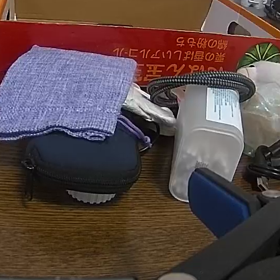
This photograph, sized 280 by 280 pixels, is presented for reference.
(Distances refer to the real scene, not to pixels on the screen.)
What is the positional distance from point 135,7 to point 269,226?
21.36 inches

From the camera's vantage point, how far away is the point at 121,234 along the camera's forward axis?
24.0 cm

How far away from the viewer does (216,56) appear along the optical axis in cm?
40.4

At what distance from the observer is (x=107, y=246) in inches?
9.02

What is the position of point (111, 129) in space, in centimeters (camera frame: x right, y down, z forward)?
(-1.7, -0.7, 23.4)

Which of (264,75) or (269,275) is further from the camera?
(264,75)

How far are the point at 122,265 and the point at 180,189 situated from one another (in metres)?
0.072

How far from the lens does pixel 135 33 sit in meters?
0.368

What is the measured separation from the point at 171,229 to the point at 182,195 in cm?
3.0

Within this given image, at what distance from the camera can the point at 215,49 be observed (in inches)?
15.66

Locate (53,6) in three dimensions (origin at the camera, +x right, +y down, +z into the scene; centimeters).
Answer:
(-12.7, -20.0, 54.9)

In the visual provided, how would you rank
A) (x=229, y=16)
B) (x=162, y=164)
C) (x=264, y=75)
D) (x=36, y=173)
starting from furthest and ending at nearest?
(x=229, y=16) > (x=264, y=75) > (x=162, y=164) > (x=36, y=173)

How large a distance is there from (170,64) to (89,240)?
0.225 meters

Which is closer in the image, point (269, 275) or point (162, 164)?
point (269, 275)

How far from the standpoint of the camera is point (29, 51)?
0.332 metres

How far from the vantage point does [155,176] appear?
0.964 feet

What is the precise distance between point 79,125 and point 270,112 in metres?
0.165

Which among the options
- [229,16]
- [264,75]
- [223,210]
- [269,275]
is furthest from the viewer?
[229,16]

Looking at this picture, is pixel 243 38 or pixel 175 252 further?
pixel 243 38

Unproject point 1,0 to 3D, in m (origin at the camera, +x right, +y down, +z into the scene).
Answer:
(-0.153, -0.155, 0.395)

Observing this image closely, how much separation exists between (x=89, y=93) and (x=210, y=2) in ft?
1.367

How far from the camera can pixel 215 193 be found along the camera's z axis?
129mm

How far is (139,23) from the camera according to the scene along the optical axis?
59.8cm
